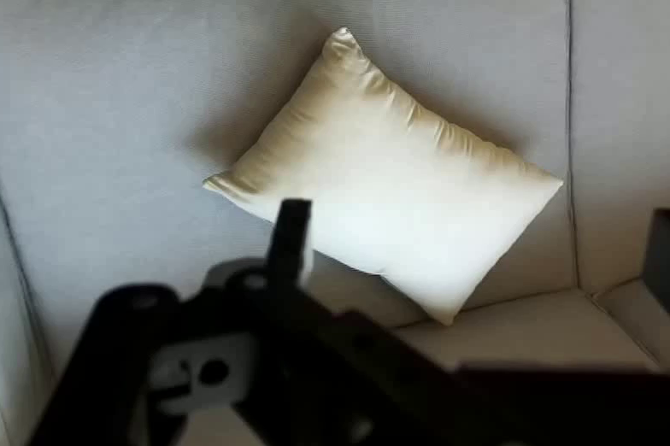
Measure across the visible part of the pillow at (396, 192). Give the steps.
Real size ~ 36.8 cm
Opposite edges: (280, 111), (496, 262)
Size in pixels = sqrt((496 - 280)**2 + (262 - 111)**2) = 264 px
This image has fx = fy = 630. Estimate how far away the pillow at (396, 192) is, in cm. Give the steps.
Distance = focal length * real size / size in pixels = 630 * 36.8 / 264 = 87.8 cm
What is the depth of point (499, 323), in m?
0.998
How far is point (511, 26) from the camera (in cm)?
95.3
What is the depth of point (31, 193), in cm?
83.5
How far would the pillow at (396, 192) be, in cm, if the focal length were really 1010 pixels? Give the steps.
Distance = focal length * real size / size in pixels = 1010 * 36.8 / 264 = 140.8 cm
